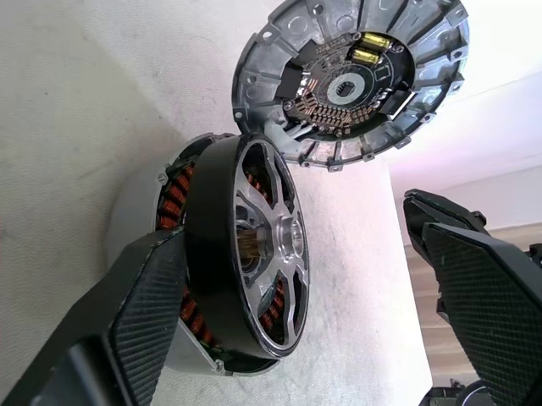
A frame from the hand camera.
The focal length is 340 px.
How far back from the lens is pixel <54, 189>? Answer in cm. 10.0
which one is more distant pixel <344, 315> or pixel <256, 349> pixel <344, 315>
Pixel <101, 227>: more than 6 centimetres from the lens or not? yes
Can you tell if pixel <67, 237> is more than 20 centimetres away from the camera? no
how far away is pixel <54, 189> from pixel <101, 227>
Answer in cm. 1.9
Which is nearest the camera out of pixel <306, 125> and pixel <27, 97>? pixel <27, 97>
